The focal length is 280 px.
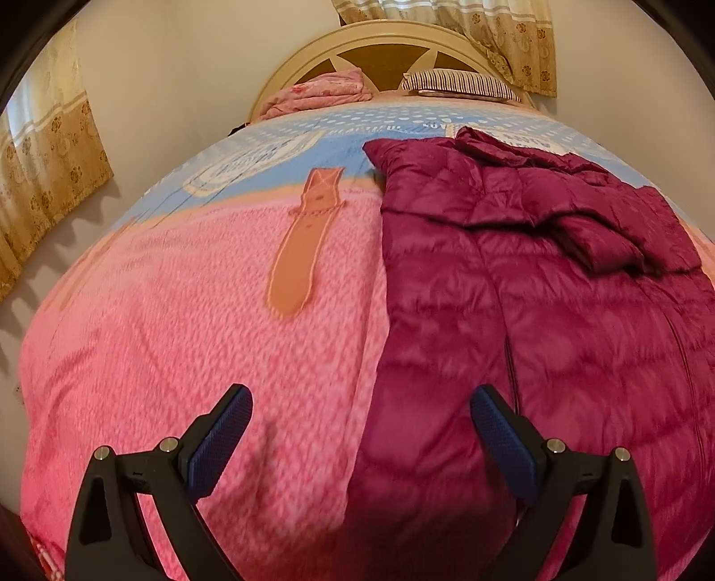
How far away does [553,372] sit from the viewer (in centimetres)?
10.8

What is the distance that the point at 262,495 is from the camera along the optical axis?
0.338ft

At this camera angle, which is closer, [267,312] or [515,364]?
[515,364]

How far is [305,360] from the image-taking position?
153 millimetres

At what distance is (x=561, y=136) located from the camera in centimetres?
52.3

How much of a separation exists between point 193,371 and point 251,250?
12.9 cm

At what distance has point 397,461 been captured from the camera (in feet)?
0.320

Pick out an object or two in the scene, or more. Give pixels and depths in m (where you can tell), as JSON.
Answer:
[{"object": "headboard", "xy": [380, 49]}, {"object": "bed", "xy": [157, 313], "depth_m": 0.197}, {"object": "magenta puffer jacket", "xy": [514, 277], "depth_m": 0.149}]

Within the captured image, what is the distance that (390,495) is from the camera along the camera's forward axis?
88 mm

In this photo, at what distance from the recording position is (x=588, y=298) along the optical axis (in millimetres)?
132

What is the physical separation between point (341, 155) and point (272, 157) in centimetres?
16.5

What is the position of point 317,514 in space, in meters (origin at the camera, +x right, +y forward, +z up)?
(-0.019, 0.097, -0.093)

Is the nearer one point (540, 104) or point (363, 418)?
point (363, 418)

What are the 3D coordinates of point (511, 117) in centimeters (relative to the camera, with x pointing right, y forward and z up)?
(51.5, 66.5, 64.9)

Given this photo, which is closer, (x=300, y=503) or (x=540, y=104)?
(x=300, y=503)

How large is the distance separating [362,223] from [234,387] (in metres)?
0.190

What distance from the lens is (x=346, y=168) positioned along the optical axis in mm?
352

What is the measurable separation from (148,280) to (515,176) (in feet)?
1.342
